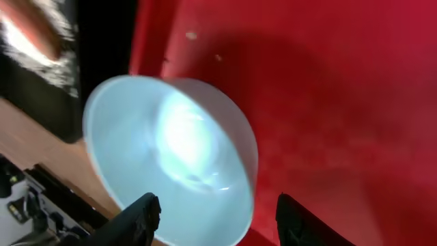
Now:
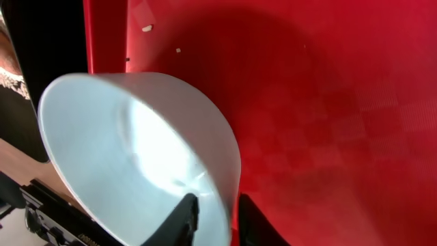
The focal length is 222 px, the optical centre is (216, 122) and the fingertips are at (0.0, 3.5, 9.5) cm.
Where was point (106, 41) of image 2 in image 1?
[154, 43]
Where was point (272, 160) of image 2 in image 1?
[288, 159]
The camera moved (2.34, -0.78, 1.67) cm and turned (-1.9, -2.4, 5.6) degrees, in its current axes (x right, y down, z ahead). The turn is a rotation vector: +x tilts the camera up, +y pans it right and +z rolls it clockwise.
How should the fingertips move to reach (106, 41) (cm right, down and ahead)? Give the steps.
Match in image 1: (154, 43)
Lens distortion: small
With the camera's turn undone = (154, 43) rotated by (1.9, 2.4, -5.6) degrees = (155, 42)
Shift in x = 155 - 106 = 49 px
Pixels from centre = 155 - 216 = -61 px
Depth = (focal length * move right - pixels from centre * move ahead) / shift = (222 * 2.34 - (-61) * 1.67) / 49 = (519.48 - (-101.87)) / 49 = 621.35 / 49 = 12.7 cm
Right of the camera = (x - centre x) * depth / focal length = (106 - 216) * 12.7 / 222 = -6.3 cm
Down from the camera = (y - centre y) * depth / focal length = (41 - 122) * 12.7 / 222 = -4.6 cm
From the fingertips = (right, down, depth) - fingertips = (-6.3, -4.6, 12.7) - (0.0, 3.5, 9.5) = (-6.3, -8.1, 3.2) cm
Would closing now pinch that exact spot? no
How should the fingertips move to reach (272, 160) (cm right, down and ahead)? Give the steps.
Match in image 1: (288, 159)
Lens distortion: small
With the camera's turn undone = (288, 159) rotated by (1.9, 2.4, -5.6) degrees = (301, 144)
Shift in x = 301 - 272 = 29 px
Pixels from centre = 301 - 216 = 85 px
Depth = (focal length * move right - pixels from centre * move ahead) / shift = (222 * 2.34 - 85 * 1.67) / 29 = (519.48 - 141.95) / 29 = 377.53 / 29 = 13.0 cm
Right of the camera = (x - centre x) * depth / focal length = (272 - 216) * 13.0 / 222 = 3.3 cm
Down from the camera = (y - centre y) * depth / focal length = (160 - 122) * 13.0 / 222 = 2.2 cm
From the fingertips = (right, down, depth) - fingertips = (3.3, 2.2, 13.0) - (0.0, 3.5, 9.5) = (3.3, -1.3, 3.5) cm
Would closing now pinch that exact spot? no
